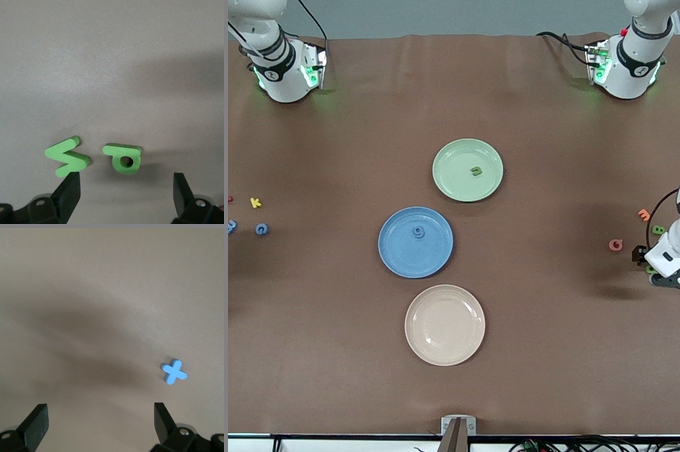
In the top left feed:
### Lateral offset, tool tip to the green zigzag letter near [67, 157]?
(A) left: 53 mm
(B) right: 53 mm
A

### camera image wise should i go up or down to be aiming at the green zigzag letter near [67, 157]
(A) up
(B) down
A

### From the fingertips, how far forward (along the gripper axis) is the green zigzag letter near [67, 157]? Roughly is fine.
15 mm.

